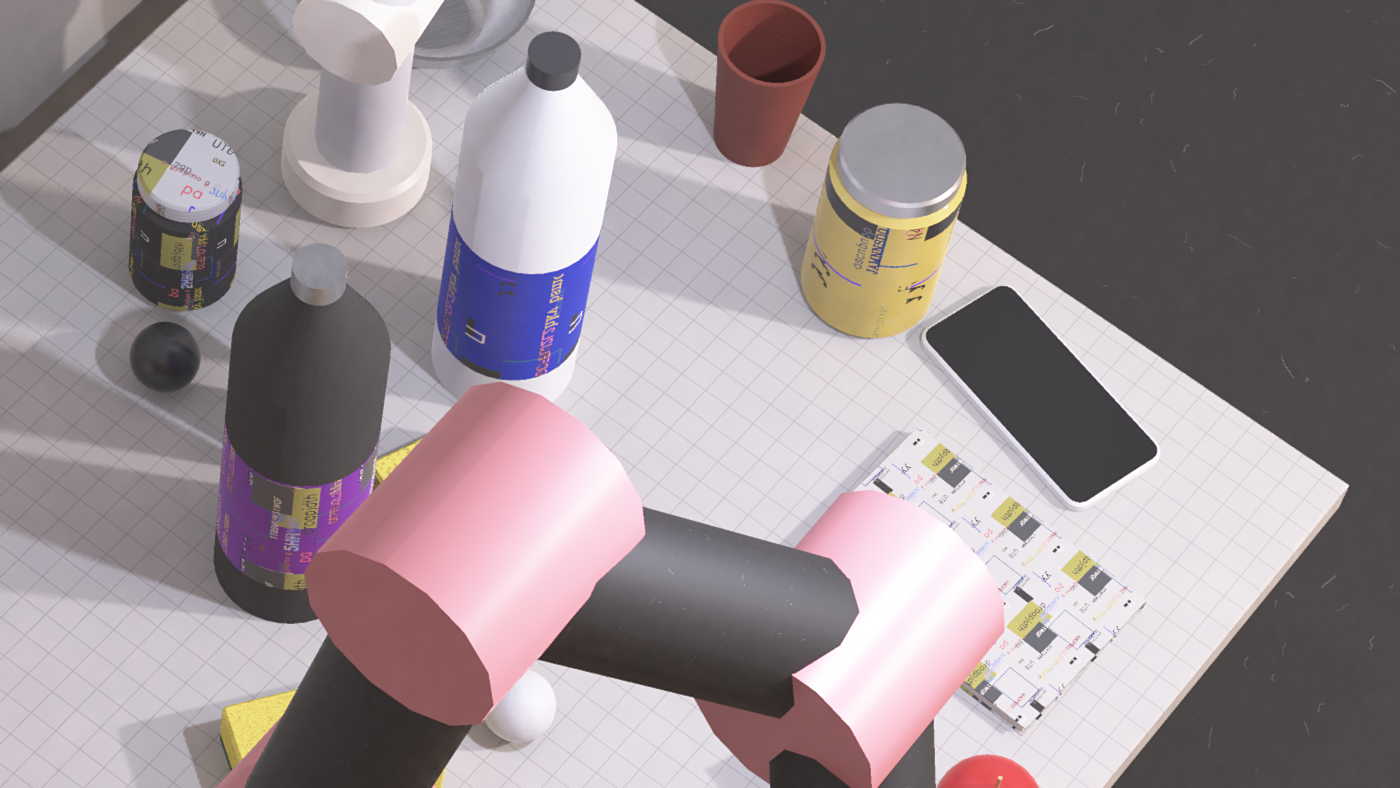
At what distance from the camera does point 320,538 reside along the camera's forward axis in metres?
2.761

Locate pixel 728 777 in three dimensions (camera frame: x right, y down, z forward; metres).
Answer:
(0.017, 0.224, 2.820)

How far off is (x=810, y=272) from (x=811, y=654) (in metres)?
0.678

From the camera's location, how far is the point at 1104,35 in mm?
4068

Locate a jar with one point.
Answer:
(185, 220)

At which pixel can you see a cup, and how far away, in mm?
[763,78], 3056 mm

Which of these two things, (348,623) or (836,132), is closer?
(348,623)

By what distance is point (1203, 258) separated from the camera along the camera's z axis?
3.957 m

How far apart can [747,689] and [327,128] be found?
0.737 meters

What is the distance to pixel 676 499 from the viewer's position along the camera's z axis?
2.918 metres

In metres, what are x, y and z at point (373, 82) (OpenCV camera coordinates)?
(-0.194, -0.185, 2.867)

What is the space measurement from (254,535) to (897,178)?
17.51 inches

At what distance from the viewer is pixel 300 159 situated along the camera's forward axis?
117.09 inches

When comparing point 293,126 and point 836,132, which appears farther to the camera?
point 836,132

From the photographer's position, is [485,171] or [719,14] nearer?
[485,171]

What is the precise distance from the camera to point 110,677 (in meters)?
2.804

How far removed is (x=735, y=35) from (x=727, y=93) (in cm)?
4.0

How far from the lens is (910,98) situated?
400.7cm

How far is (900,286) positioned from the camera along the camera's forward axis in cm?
294.6
